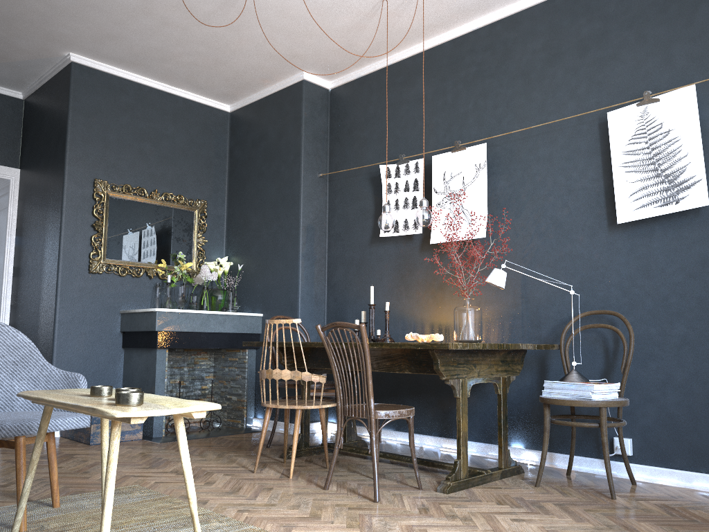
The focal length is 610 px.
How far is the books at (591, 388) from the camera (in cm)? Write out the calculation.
Endpoints: (544, 388), (619, 387)
Physical span ≈ 39.5 cm
Span in pixels = √((619 − 544)² + (388 − 387)²) = 75 px
Depth = focal length × physical span / span in pixels = 610 × 39.5 / 75 = 321.3 cm
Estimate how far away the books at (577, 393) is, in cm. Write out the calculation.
Endpoints: (542, 392), (618, 393)
Physical span ≈ 40.0 cm
Span in pixels = √((618 − 542)² + (393 − 392)²) = 76 px
Depth = focal length × physical span / span in pixels = 610 × 40.0 / 76 = 321.1 cm
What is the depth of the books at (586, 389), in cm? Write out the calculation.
Endpoints: (544, 389), (619, 389)
Physical span ≈ 39.7 cm
Span in pixels = 619 − 544 = 75 px
Depth = focal length × physical span / span in pixels = 610 × 39.7 / 75 = 322.9 cm
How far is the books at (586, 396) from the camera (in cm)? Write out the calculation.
Endpoints: (542, 394), (618, 396)
Physical span ≈ 39.7 cm
Span in pixels = √((618 − 542)² + (396 − 394)²) = 76 px
Depth = focal length × physical span / span in pixels = 610 × 39.7 / 76 = 318.6 cm
